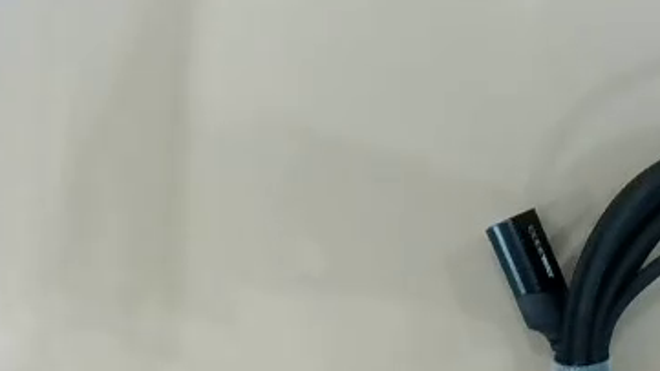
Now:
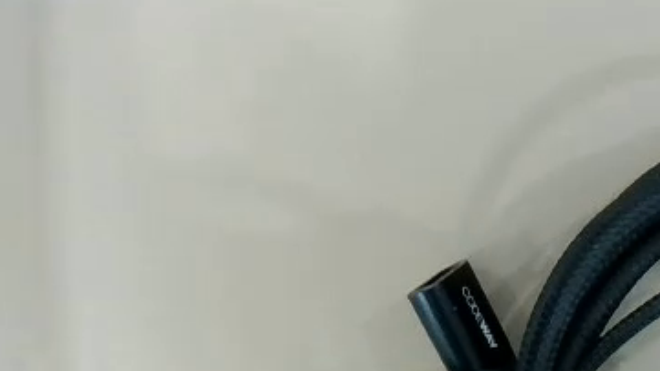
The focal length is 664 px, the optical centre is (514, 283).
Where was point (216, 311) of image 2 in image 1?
[326, 240]
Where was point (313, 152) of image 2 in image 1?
[416, 116]
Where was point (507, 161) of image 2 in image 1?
[569, 132]
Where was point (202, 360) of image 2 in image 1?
[309, 281]
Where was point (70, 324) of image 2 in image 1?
[196, 247]
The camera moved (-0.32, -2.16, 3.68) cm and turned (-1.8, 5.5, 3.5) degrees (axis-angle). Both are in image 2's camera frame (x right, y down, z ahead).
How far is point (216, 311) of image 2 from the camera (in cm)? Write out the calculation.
Same point in image 1: (326, 240)
Lens distortion: too large to triangulate
Depth by eye ≈ 15.1 cm
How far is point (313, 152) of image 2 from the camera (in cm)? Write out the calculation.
Same point in image 1: (416, 116)
Lens distortion: too large to triangulate
Depth by eye ≈ 14.3 cm
